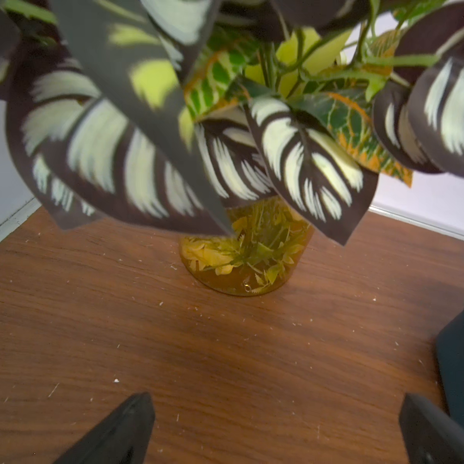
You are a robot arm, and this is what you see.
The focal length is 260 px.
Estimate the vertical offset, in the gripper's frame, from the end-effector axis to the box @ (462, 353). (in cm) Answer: down 9.9
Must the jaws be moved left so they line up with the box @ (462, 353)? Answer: no
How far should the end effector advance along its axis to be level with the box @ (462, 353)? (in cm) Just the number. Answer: 11.2
